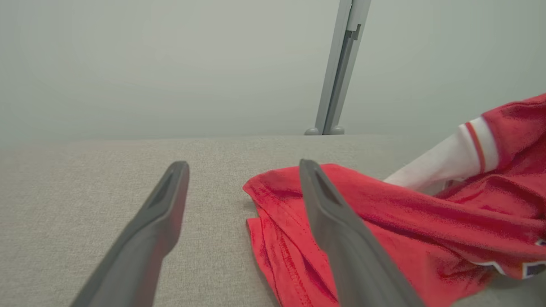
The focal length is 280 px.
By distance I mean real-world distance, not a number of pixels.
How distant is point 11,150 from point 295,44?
560mm

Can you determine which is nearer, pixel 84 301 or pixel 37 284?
pixel 84 301

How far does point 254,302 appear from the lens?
7.61 inches

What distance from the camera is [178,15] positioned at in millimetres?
540

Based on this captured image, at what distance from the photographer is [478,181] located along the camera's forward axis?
8.91 inches

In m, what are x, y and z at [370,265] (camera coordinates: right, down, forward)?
(0.023, 0.026, 0.067)

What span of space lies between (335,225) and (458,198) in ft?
0.645

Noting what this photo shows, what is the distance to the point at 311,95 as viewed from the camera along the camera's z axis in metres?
0.711

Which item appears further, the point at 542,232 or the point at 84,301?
the point at 542,232

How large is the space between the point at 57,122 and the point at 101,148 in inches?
13.55

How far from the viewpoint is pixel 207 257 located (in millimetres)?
219

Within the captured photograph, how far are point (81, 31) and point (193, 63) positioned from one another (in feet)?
0.748

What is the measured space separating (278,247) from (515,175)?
18.9 cm

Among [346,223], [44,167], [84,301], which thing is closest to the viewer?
[84,301]

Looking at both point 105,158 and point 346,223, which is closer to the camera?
point 346,223

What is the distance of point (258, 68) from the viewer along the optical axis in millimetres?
640

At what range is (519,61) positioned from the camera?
0.791m

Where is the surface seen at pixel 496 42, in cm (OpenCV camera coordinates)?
(58.2, -29.2, 74.3)

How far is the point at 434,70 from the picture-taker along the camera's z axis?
752 mm

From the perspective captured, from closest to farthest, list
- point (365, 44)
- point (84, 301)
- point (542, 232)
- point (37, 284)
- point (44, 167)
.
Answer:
point (84, 301) → point (37, 284) → point (542, 232) → point (44, 167) → point (365, 44)

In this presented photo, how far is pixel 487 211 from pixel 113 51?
25.25 inches

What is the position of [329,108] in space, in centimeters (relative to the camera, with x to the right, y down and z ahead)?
(15.0, -12.3, 75.4)

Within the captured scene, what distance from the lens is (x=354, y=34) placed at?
0.660 metres
